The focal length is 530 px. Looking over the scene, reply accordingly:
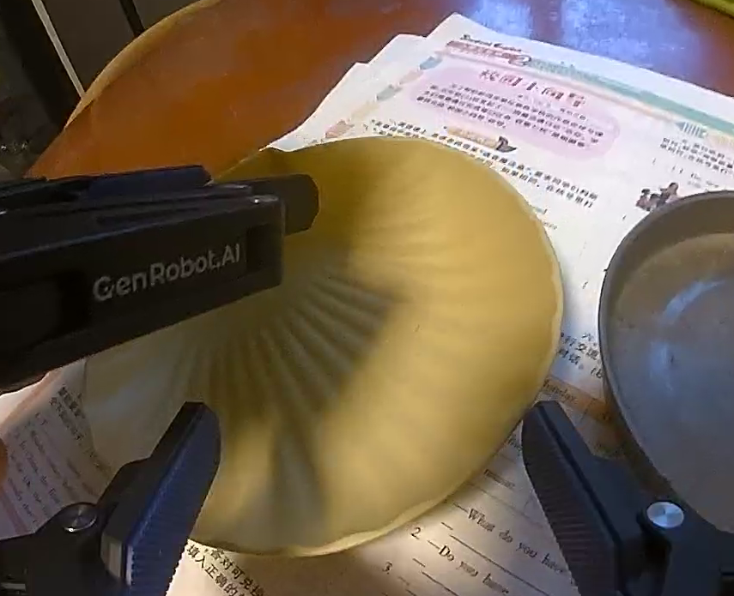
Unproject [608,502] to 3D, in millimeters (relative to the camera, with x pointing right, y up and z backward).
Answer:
(41, -36, -79)

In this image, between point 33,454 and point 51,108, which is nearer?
point 33,454

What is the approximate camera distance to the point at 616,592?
0.211 feet

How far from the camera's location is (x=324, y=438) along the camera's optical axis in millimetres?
141

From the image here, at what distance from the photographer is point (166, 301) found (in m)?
0.09

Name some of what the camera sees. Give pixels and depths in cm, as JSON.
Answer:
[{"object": "yellow plate", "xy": [403, 341], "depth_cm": 15.4}]

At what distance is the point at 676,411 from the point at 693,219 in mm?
73

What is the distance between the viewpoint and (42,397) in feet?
0.58

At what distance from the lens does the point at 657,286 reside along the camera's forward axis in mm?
164

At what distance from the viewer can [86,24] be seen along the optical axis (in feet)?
3.62

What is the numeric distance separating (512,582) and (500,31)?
0.31 metres

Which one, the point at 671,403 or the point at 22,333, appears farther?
the point at 671,403

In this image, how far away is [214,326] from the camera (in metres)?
0.17

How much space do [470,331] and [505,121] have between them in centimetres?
13.5

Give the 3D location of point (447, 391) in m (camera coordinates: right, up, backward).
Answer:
(0.022, -0.025, -0.140)

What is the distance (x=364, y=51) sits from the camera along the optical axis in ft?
1.00

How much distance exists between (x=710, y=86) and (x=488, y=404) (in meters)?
0.24
